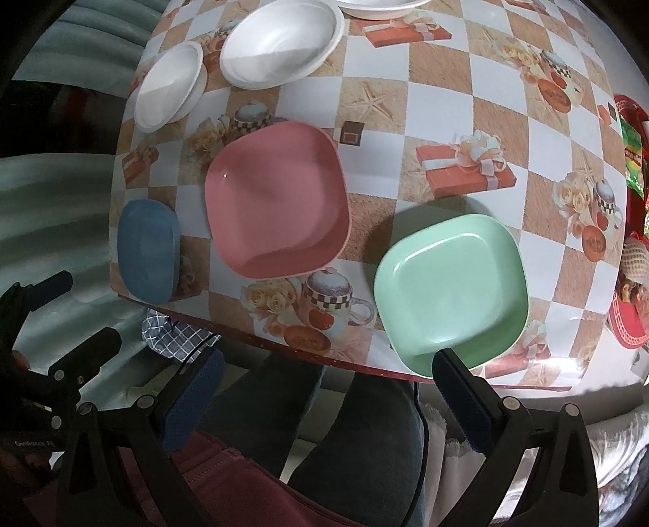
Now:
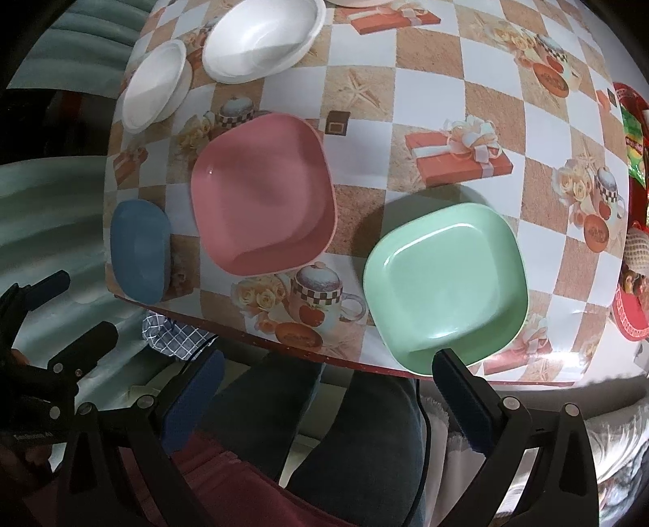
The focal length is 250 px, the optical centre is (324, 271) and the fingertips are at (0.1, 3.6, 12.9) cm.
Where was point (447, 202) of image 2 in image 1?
[453, 212]
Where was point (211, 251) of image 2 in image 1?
[223, 254]
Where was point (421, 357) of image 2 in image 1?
[425, 360]
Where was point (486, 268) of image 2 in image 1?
[489, 276]
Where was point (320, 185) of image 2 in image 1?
[334, 193]
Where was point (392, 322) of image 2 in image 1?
[399, 326]
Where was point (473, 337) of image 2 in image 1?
[475, 342]
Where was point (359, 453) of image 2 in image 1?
[360, 453]
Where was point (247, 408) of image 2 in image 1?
[251, 409]
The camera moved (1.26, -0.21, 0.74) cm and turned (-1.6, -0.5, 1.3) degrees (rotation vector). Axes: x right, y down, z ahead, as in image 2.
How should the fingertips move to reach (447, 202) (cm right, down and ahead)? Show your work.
Same point in image 1: (453, 212)
Lens distortion: too large to triangulate
Depth by eye ≈ 19.1 cm
Right of the camera ≈ 10.6 cm
Down from the camera ≈ -6.0 cm
Offset = (right, down, depth) - fingertips = (10.6, -6.0, 19.1) - (0.1, 3.6, 12.9) = (10.5, -9.6, 6.2) cm
Between the fingers? no
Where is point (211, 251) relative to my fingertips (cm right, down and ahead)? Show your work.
Same point in image 1: (223, 254)
Lens distortion: too large to triangulate
Depth by eye ≈ 23.2 cm
Right of the camera ≈ -11.3 cm
Down from the camera ≈ -2.0 cm
Offset = (right, down, depth) - fingertips = (-11.3, -2.0, 23.2) - (0.1, 3.6, 12.9) = (-11.4, -5.6, 10.3) cm
Between the fingers? no
